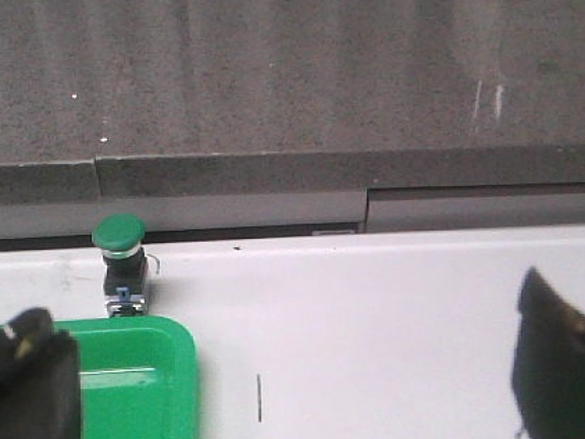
Query: Distance from the jaw tips to the green cap along the approach axis?
Result: Approximately 0.358 m.
Query: How far sideways must you move the gripper to be aligned with the green cap?
Result: From here, 0.123 m to the left.
